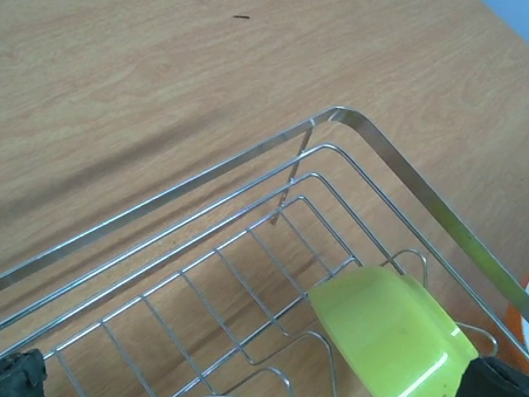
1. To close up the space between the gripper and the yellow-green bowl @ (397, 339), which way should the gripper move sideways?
right
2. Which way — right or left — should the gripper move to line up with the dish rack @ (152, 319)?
left
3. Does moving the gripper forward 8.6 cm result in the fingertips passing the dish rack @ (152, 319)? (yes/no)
no
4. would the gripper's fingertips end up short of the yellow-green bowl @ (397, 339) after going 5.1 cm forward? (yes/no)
yes
